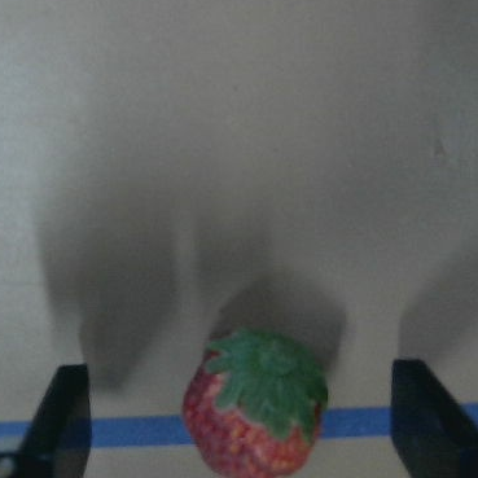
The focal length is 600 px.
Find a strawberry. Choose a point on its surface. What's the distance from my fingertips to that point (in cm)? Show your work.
Where the fingertips would meet: at (237, 385), depth ≈ 16.0 cm
Strawberry: at (255, 403), depth ≈ 13.5 cm
Ahead = object depth - fingertip depth = 13.5 - 16.0 = -2.5 cm
Right of the fingertips ≈ 0.2 cm
Down from the fingertips ≈ -0.5 cm
Distance = √(ahead² + right² + down²) = √((-2.5)² + 0.2² + (-0.5)²) = 2.6 cm
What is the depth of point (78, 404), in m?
0.136
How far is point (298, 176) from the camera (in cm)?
14.2
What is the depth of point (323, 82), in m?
0.135
